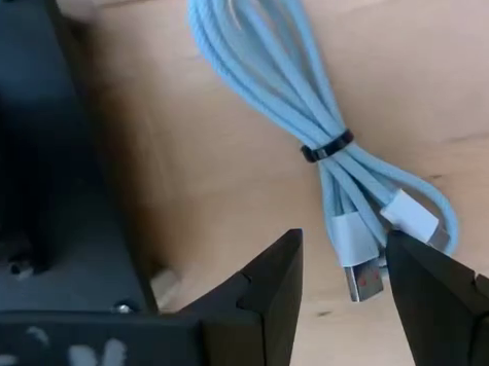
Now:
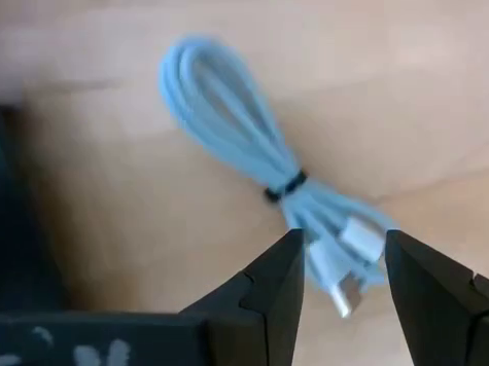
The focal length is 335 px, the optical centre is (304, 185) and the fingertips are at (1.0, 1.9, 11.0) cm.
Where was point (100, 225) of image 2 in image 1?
[160, 150]
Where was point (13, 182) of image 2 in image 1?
[80, 103]
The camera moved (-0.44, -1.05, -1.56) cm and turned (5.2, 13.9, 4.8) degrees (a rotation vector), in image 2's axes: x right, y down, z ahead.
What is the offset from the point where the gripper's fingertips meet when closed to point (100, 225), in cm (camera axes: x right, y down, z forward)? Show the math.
In image 1: (160, 150)
Lens distortion: small
With the camera's turn undone = (160, 150) rotated by (-5.2, -13.9, -4.8) degrees = (49, 195)
Parallax in x = 49 - 100 = -51 px
Pixels from centre = 49 - 304 = -255 px
Depth = (focal length · move right - pixels from centre · move ahead) / parallax = (335 · (-0.44) - (-255) · (-1.56)) / (-51) = (-147.4 - 397.8) / (-51) = -545.2 / (-51) = 10.7 cm
Right of the camera = (x - centre x) · depth / focal length = (100 - 304) · 10.7 / 335 = -6.5 cm
Down from the camera = (y - centre y) · depth / focal length = (225 - 185) · 10.7 / 335 = 1.3 cm
From the fingertips = (right, down, depth) - fingertips = (-6.5, 1.3, 10.7) - (1.0, 1.9, 11.0) = (-7.5, -0.6, -0.3) cm
Between the fingers? no
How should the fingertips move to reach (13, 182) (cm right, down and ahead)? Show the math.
In image 1: (80, 103)
Lens distortion: small
With the camera's turn undone = (80, 103) rotated by (-5.2, -13.9, -4.8) degrees = (-64, 146)
Parallax in x = -64 - 13 = -77 px
Pixels from centre = -64 - 304 = -368 px
Depth = (focal length · move right - pixels from centre · move ahead) / parallax = (335 · (-0.44) - (-368) · (-1.56)) / (-77) = (-147.4 - 574.08) / (-77) = -721.48 / (-77) = 9.4 cm
Right of the camera ≈ -8.3 cm
Down from the camera ≈ -0.1 cm
From the fingertips = (right, down, depth) - fingertips = (-8.3, -0.1, 9.4) - (1.0, 1.9, 11.0) = (-9.3, -2.0, -1.6) cm
Between the fingers? no
